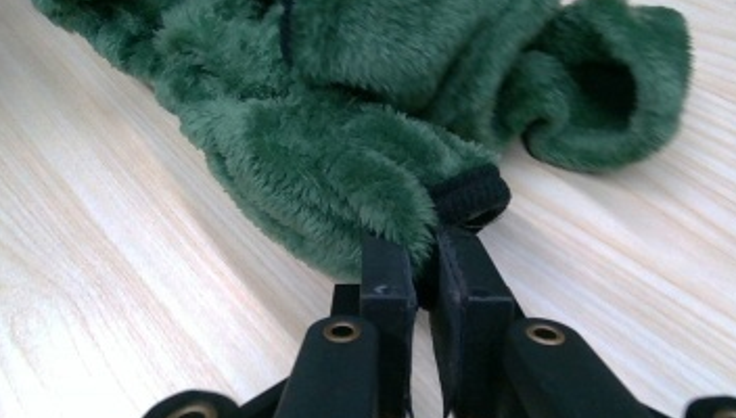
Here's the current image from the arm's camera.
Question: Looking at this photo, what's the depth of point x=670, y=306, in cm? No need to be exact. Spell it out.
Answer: Fourteen centimetres.

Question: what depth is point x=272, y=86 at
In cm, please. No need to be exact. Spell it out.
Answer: Twelve centimetres.

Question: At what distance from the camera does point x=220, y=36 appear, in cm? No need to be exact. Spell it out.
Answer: Fifteen centimetres.

